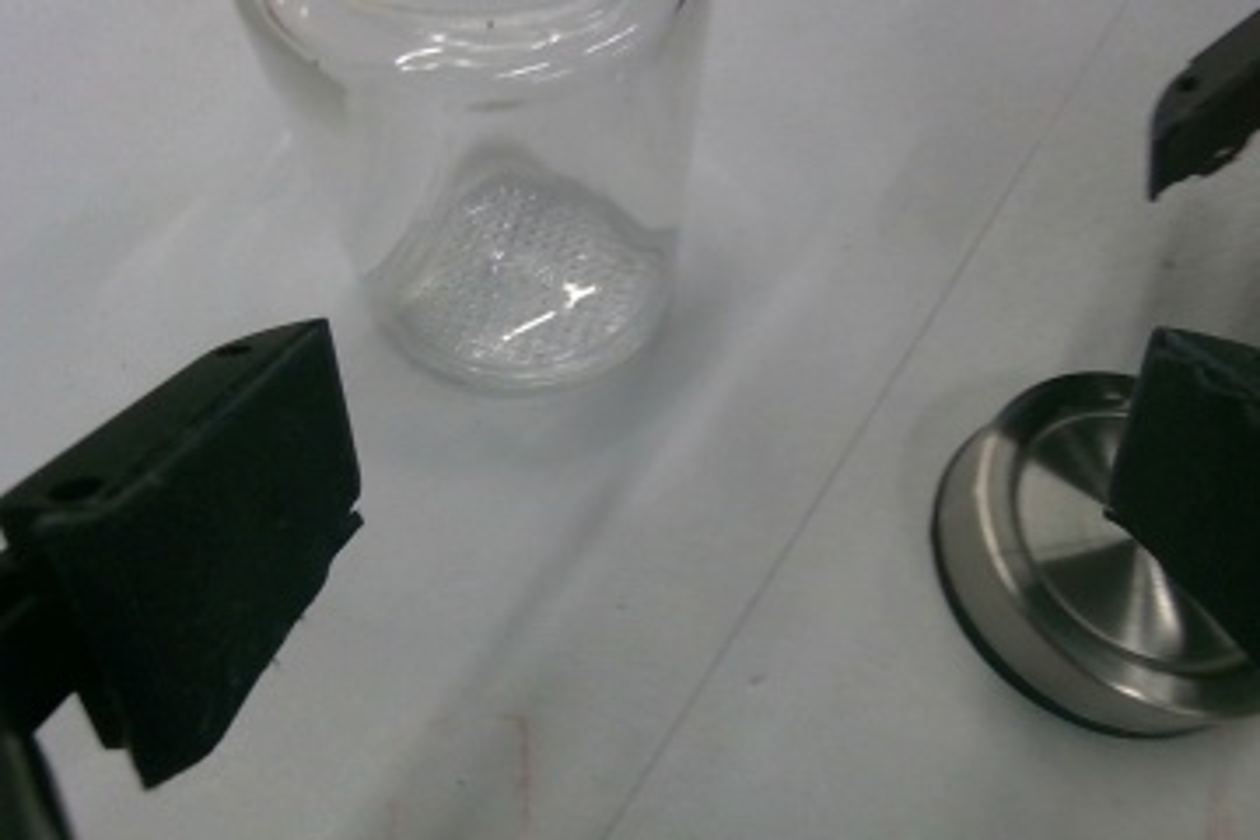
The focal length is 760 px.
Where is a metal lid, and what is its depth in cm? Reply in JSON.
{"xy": [1097, 638], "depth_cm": 13.6}
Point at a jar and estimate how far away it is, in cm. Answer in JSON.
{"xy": [491, 113], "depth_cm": 21.5}
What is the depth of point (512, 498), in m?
0.159
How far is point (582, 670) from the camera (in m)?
0.144
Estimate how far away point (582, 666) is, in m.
0.144
